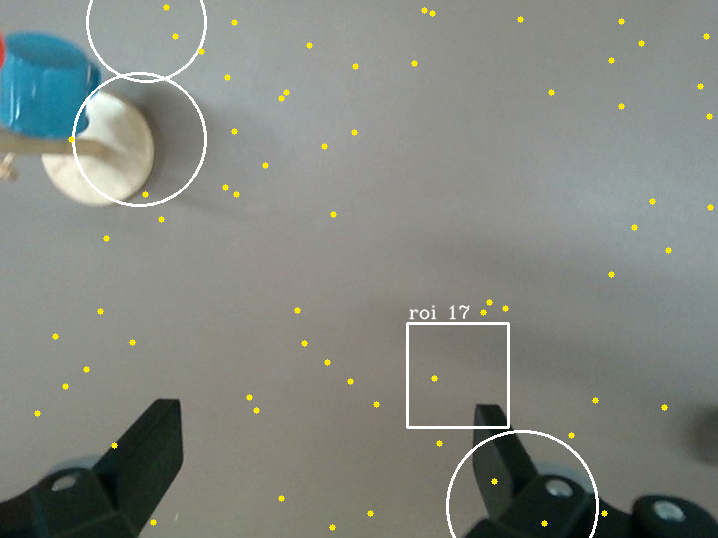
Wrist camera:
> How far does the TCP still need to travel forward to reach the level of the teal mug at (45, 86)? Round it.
0.28 metres
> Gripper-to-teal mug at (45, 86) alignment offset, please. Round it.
Left 0.26 metres and up 0.17 metres
